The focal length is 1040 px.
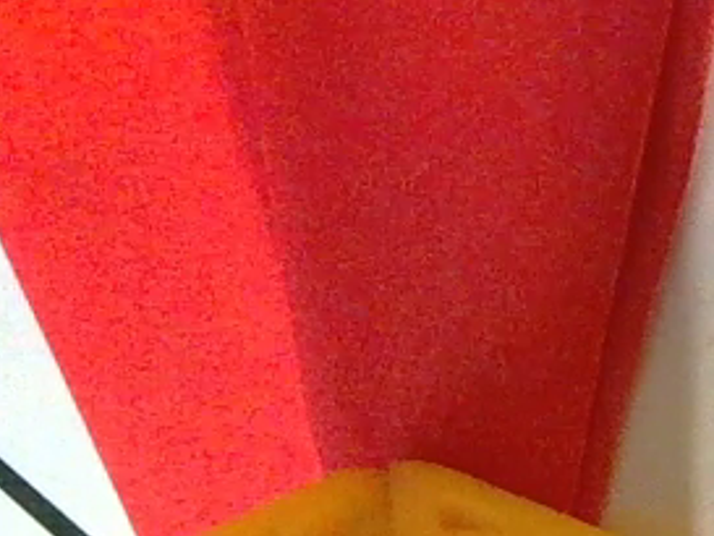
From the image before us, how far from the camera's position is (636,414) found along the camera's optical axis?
0.083 metres

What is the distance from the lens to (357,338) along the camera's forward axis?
0.094m

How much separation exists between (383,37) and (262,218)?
0.076 feet

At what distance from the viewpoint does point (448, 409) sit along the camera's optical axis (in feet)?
0.298

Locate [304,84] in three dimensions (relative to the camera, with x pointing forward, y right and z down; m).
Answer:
(0.090, -0.005, -0.016)

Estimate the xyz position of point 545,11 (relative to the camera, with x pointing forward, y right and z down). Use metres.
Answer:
(0.077, 0.014, -0.019)

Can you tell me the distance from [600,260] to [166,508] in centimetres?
5.9

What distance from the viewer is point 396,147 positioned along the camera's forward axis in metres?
0.087

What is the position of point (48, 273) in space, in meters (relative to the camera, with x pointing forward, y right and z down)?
(0.117, -0.035, 0.000)

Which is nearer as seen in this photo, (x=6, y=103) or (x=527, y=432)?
(x=527, y=432)

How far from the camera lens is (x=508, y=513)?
8.2 centimetres

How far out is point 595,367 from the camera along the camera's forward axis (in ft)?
0.272

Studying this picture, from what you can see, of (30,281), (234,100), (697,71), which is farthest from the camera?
(30,281)

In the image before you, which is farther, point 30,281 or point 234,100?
point 30,281

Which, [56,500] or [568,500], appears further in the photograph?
[56,500]

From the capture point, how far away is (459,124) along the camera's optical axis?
83 mm

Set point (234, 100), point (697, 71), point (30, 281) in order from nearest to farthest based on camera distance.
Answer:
point (697, 71), point (234, 100), point (30, 281)

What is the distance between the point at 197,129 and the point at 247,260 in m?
0.014

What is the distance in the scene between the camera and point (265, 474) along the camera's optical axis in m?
0.106

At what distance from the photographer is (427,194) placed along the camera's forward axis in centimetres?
8.6

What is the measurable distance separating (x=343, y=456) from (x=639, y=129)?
4.2cm
